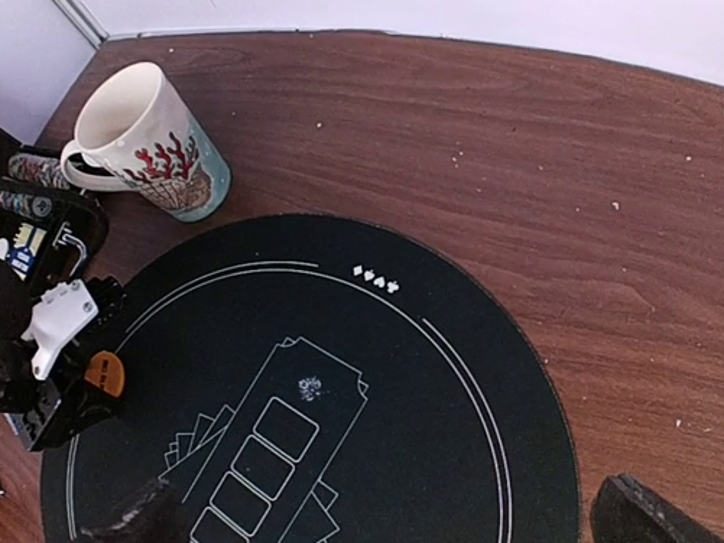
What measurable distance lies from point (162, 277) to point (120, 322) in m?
0.063

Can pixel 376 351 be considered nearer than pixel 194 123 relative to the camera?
Yes

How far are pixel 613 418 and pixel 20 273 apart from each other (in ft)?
1.979

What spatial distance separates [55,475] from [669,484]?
0.528 m

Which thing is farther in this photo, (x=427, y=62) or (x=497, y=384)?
(x=427, y=62)

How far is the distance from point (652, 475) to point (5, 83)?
0.934 metres

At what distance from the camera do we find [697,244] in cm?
31.5

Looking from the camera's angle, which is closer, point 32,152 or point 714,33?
point 714,33

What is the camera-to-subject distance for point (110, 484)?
375 millimetres

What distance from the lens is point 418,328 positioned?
0.355 meters

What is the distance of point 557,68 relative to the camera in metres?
0.411

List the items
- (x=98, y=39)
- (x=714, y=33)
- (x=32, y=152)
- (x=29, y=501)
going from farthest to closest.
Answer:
(x=98, y=39), (x=32, y=152), (x=29, y=501), (x=714, y=33)

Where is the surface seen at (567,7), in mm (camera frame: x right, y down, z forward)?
(185, -238, 374)

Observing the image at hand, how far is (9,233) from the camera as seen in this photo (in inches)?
21.41

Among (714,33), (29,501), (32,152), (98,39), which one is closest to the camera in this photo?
(714,33)

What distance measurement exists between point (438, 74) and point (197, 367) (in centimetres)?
34.8

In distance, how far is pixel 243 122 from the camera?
1.619 feet

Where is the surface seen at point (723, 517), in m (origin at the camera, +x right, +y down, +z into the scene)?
(0.241, 0.171, 0.241)

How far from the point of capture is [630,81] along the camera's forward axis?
0.384 metres

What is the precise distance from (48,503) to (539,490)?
1.472ft

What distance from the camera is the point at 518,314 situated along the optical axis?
339 millimetres

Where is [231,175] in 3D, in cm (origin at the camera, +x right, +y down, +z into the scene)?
(-12.9, -9.4, 46.8)

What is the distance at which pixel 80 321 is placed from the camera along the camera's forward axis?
0.315 m
